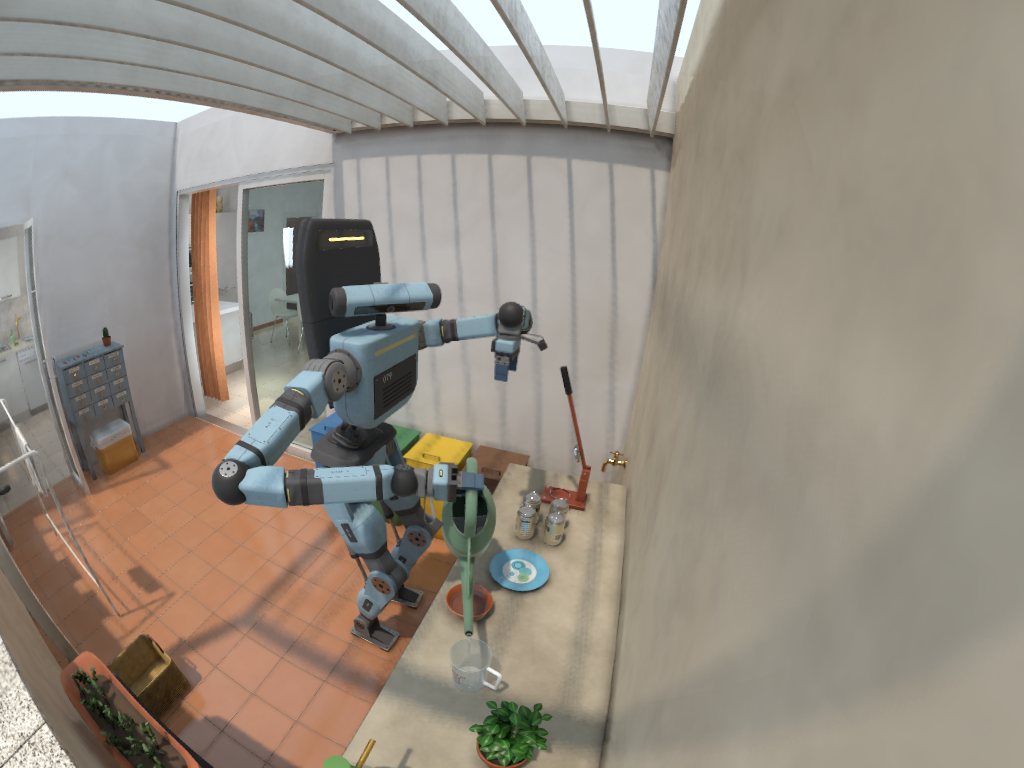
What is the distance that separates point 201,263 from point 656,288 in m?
4.159

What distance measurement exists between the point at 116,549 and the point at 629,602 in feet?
9.831

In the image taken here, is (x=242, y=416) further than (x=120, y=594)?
Yes

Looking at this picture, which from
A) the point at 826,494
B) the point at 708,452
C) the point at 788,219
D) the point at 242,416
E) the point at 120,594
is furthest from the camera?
the point at 242,416

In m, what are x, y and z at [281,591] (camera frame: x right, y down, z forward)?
(-1.263, 1.137, 1.854)

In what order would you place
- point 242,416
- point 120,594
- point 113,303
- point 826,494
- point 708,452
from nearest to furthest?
point 826,494
point 708,452
point 120,594
point 113,303
point 242,416

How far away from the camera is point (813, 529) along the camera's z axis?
26.7 centimetres

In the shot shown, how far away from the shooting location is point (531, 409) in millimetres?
2433

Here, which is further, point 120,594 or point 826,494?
point 120,594

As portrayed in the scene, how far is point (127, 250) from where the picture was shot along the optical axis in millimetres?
2397

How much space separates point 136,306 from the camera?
103.56 inches

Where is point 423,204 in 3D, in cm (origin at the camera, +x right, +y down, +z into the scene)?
(-50.5, -102.4, 219.8)

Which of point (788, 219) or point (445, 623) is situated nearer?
point (788, 219)

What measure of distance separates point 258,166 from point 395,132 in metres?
1.208

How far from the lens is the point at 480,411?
2.524m

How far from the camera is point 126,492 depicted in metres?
2.180

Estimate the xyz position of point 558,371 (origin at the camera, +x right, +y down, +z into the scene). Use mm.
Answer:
(259, -70, 2317)

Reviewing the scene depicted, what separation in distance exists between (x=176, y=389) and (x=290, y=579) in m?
2.698

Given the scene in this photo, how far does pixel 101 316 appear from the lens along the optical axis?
2.277 meters

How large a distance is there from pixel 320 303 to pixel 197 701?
1.847 metres

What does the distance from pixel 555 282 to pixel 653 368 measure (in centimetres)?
78.8

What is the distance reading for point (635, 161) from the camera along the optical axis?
1848 mm

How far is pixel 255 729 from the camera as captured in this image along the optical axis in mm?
1082
